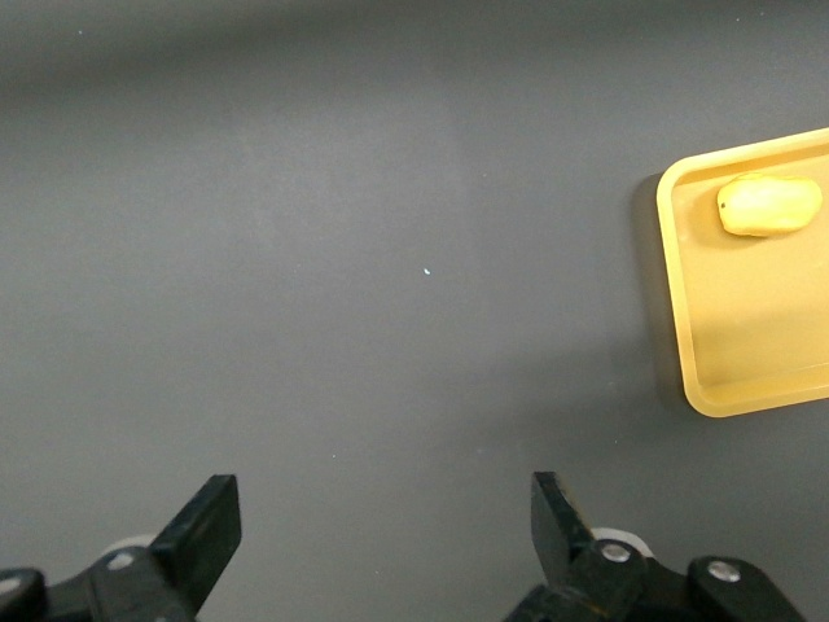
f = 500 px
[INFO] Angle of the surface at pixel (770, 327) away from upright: 90 deg
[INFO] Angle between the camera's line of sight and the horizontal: 84 deg
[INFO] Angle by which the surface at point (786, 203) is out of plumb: 79 deg
